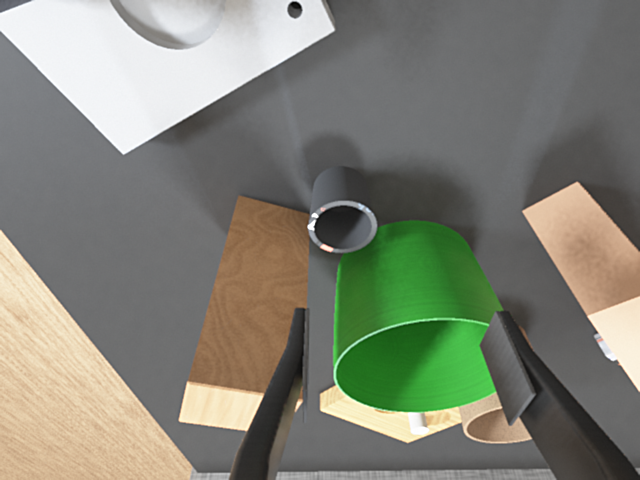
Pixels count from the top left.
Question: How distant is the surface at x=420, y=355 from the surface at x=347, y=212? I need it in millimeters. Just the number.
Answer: 140

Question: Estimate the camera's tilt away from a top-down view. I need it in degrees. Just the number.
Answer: 42

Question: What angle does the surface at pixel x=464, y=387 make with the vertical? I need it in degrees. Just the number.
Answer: 1

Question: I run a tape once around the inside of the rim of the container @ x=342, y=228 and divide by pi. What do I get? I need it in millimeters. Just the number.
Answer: 34

